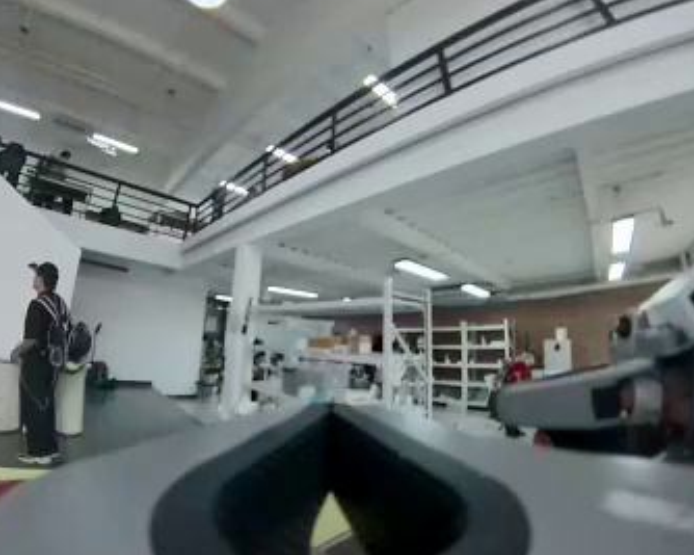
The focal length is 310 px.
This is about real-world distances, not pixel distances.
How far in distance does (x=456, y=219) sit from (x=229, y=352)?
3.017 m

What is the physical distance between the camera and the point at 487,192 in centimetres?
283.1

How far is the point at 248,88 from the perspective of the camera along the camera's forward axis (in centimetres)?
469.4

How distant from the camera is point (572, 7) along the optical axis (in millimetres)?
1549

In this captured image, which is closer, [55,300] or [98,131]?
[55,300]

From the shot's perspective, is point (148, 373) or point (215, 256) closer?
point (215, 256)

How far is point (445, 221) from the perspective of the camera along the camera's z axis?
3.550 meters

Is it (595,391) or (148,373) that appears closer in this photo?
(595,391)

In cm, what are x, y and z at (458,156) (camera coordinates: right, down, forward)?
(71.7, -75.5, 185.7)

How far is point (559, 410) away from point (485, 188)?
297.9cm

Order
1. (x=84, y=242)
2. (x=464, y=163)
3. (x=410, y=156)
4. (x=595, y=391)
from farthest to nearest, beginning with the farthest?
(x=84, y=242)
(x=410, y=156)
(x=464, y=163)
(x=595, y=391)

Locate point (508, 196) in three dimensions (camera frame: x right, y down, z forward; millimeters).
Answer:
(1607, -778, 2881)

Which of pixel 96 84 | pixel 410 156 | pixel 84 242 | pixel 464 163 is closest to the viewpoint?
pixel 464 163

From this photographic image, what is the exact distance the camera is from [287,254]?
456.5 cm

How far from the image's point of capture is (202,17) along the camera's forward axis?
3912 millimetres

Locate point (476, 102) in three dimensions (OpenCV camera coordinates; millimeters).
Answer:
(835, -1078, 1728)

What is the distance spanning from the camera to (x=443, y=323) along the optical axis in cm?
758.0

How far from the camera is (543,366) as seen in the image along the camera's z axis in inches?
232.67

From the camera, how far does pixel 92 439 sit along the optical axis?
7.970ft

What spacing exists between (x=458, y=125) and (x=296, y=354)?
7.268 feet

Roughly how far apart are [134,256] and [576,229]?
21.483 feet

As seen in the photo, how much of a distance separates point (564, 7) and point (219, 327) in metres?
7.852

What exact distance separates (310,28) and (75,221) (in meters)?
4.637
